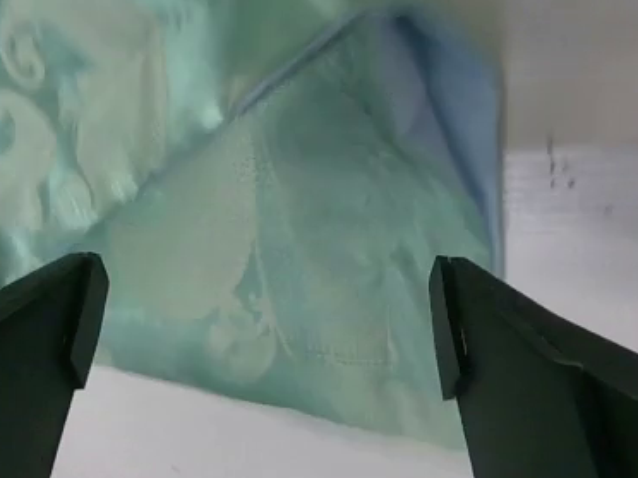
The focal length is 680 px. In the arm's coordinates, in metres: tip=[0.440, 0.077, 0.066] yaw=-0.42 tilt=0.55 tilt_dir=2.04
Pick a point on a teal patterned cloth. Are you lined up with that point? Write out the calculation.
Teal patterned cloth: at (42, 21)
Where the gripper would land: (341, 177)
Gap right in the picture ≈ -0.097 m
Gap up in the picture ≈ 0.032 m
Picture right, in the arm's axes = (cos(yaw), sin(yaw)) = (cos(-0.42), sin(-0.42)) = (0.913, -0.408)
Picture up, in the arm's axes = (-sin(yaw), cos(yaw)) = (0.408, 0.913)
Move = gap right × picture right + gap up × picture up = -0.097 × (0.913, -0.408) + 0.032 × (0.408, 0.913) = (-0.076, 0.069) m
Target = tip + move = (0.440, 0.077) + (-0.076, 0.069) = (0.364, 0.146) m
Length of the move = √((-0.076)² + 0.069²) = 0.103 m
Lined up (within 0.02 m)? 0.103 ≥ 0.02, so no
